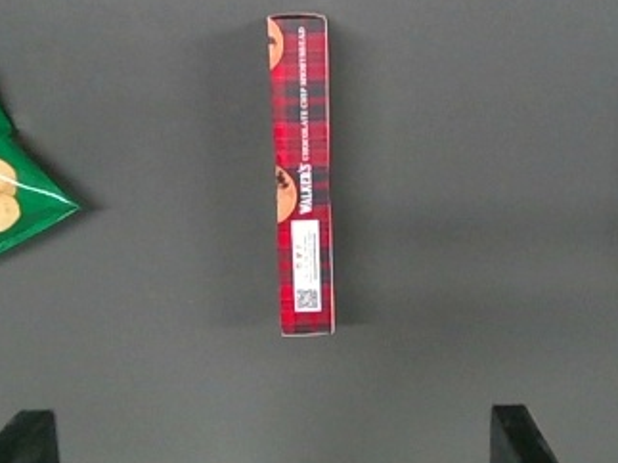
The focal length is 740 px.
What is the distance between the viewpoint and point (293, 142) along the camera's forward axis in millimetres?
503

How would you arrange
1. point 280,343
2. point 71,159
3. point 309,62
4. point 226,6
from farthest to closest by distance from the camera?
point 280,343, point 71,159, point 226,6, point 309,62

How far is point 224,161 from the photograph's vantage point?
0.589 m

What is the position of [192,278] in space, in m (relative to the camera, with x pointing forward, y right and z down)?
(0.618, -0.096, 0.038)

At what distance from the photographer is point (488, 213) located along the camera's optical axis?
599 mm

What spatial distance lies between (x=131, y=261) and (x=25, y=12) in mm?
211

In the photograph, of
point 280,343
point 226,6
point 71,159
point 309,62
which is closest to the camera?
point 309,62

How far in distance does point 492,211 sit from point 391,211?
0.270 ft

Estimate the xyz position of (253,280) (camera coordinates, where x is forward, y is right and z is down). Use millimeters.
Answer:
(618, -45, 39)

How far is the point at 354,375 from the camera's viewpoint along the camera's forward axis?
0.643m

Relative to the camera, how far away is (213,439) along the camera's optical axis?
2.172 ft

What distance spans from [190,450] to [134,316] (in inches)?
5.21

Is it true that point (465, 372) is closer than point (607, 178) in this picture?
No

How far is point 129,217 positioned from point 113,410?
0.572 feet

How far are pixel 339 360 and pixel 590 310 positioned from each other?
21.5cm

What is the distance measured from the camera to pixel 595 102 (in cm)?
57.1

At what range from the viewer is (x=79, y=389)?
649 mm

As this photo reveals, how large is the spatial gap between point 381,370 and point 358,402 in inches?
1.41

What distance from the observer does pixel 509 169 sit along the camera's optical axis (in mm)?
588

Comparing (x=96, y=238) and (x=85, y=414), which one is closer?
(x=96, y=238)

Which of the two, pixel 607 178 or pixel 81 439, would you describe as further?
pixel 81 439

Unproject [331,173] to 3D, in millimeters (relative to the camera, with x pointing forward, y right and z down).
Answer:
(591, 18, -47)

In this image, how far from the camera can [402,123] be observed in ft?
1.897
